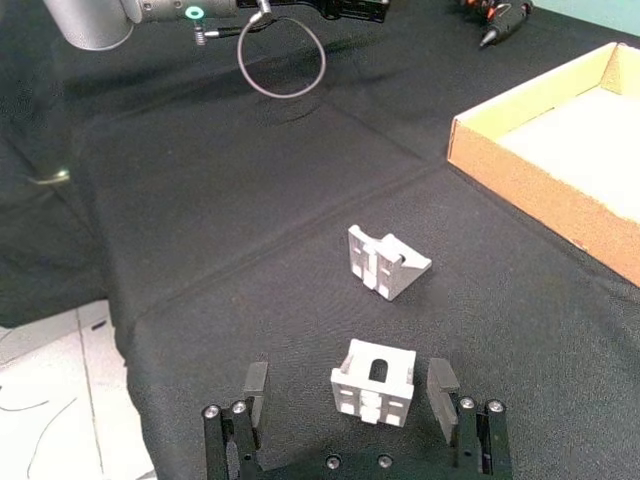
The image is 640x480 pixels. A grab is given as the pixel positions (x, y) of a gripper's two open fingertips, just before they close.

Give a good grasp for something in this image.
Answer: [[363, 439], [374, 379]]

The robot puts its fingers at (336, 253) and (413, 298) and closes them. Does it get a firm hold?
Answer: Yes

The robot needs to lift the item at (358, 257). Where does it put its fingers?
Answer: [[354, 290], [421, 248]]

